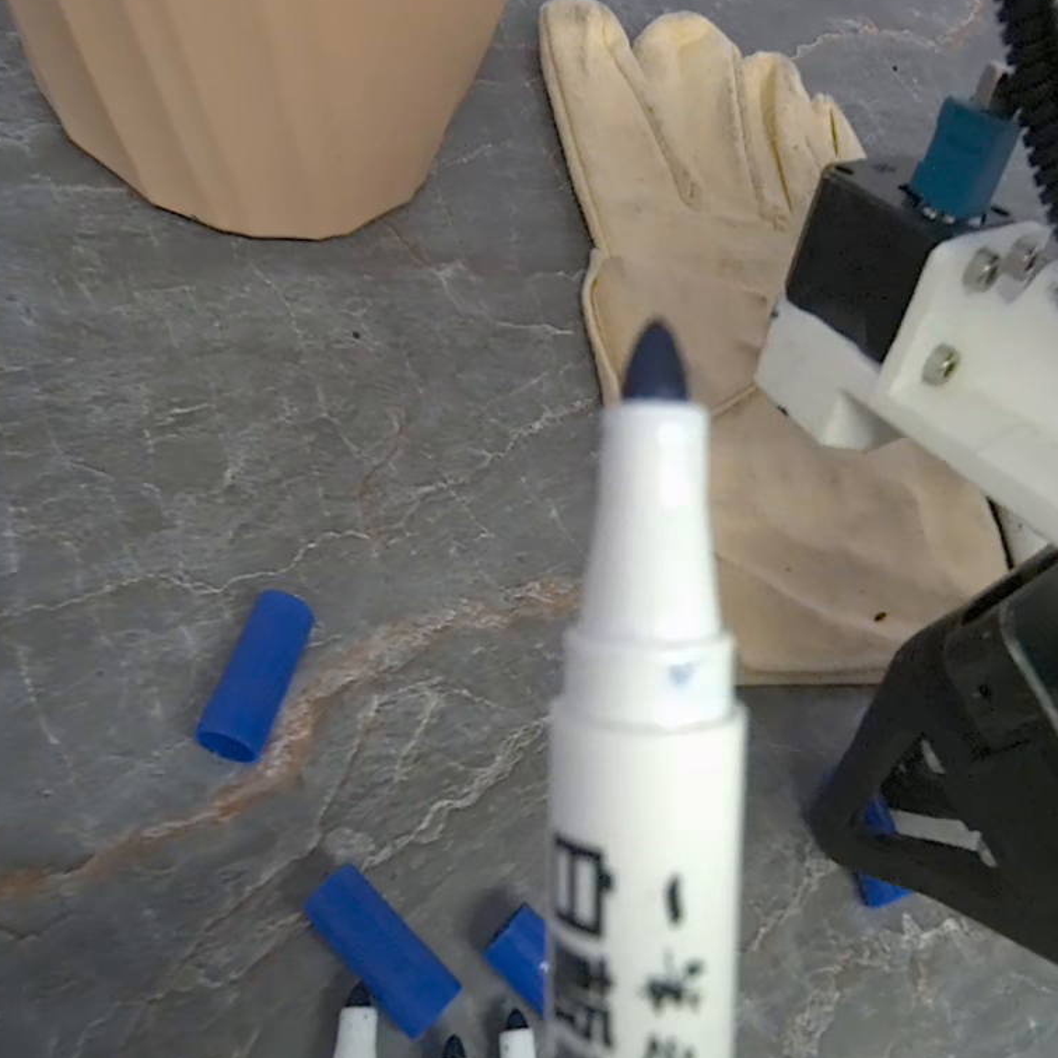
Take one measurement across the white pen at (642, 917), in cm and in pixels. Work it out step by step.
True size ≈ 1.2 cm
Edges: (546, 916), (739, 920)
Apparent size = √((739 − 546)² + (920 − 916)²) = 193 px
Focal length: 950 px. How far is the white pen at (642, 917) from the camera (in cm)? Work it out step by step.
Depth = focal length × true size / apparent size = 950 × 1.2 / 193 = 5.9 cm
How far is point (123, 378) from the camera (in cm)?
22.8
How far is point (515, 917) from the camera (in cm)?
20.2
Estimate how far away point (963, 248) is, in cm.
15.5
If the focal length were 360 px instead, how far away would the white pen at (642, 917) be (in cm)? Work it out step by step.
Depth = focal length × true size / apparent size = 360 × 1.2 / 193 = 2.2 cm
